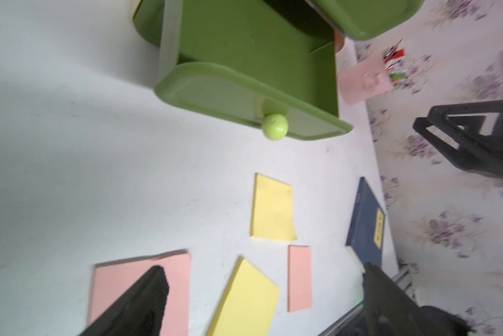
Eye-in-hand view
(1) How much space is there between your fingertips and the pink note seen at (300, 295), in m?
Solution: 0.277
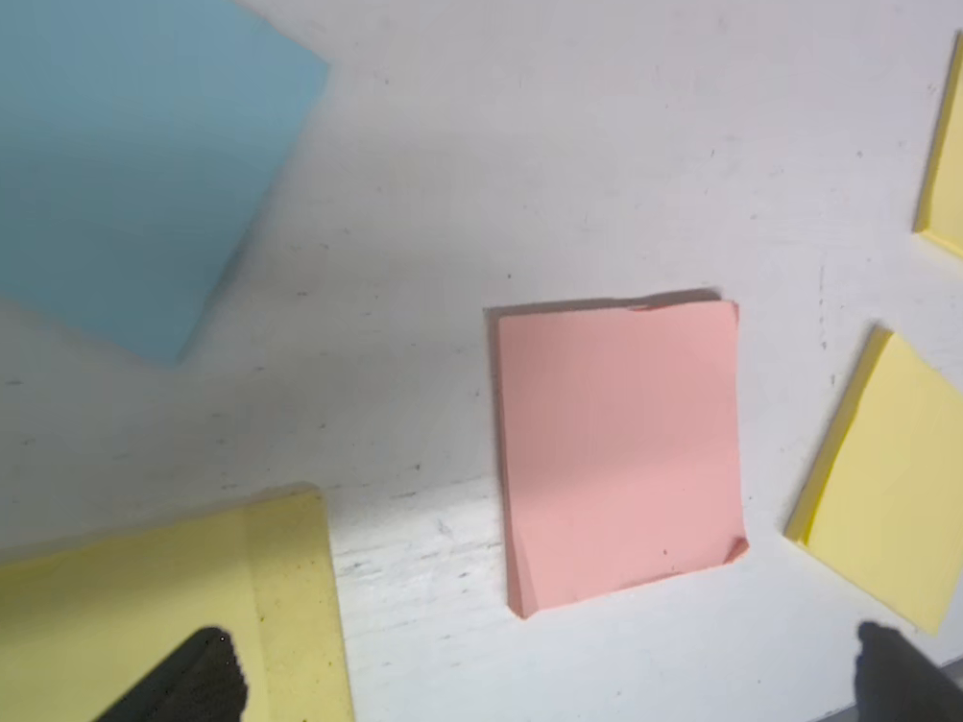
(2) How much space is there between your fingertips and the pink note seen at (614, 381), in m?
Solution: 0.097
